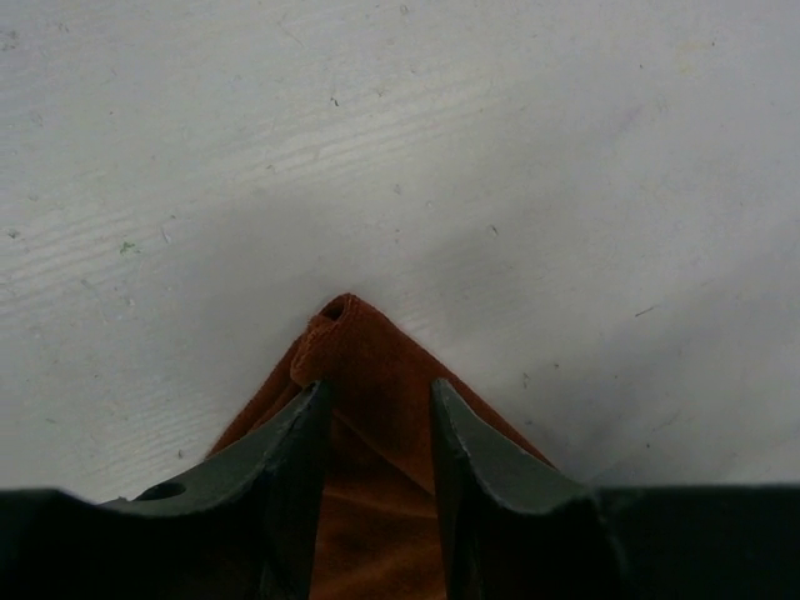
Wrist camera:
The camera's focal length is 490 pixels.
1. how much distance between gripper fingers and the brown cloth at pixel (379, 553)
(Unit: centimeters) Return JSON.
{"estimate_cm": 8.9}
